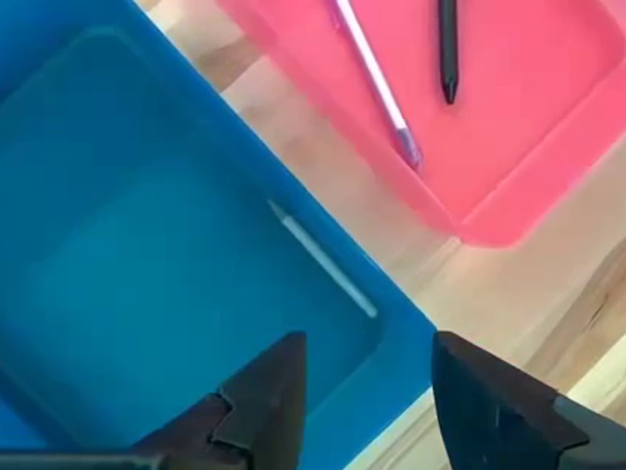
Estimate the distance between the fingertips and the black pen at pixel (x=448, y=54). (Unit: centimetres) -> 22.0 centimetres
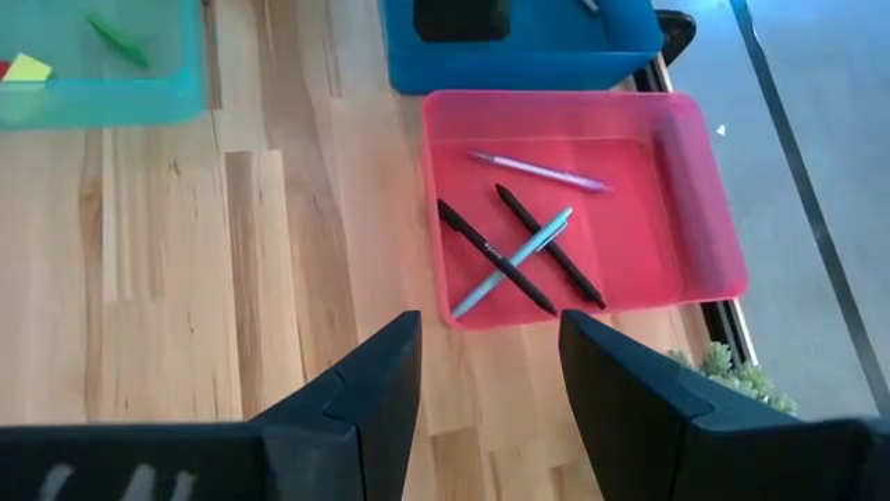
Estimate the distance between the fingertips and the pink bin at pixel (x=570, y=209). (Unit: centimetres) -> 31.1 centimetres
